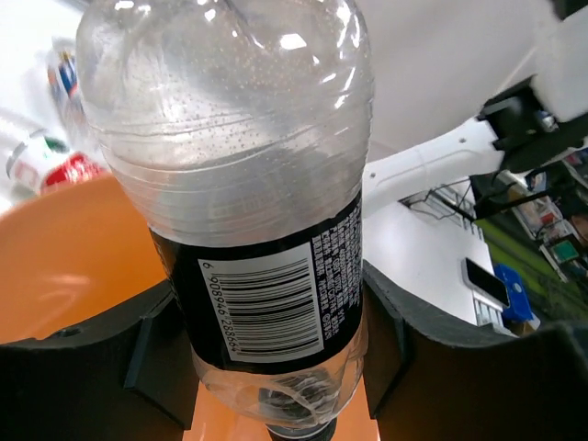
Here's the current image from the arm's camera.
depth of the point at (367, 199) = 18 in
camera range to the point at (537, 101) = 16 in
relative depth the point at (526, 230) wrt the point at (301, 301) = 127 in
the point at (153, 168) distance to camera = 3 in
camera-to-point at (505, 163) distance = 17 in
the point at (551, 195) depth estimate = 128 in
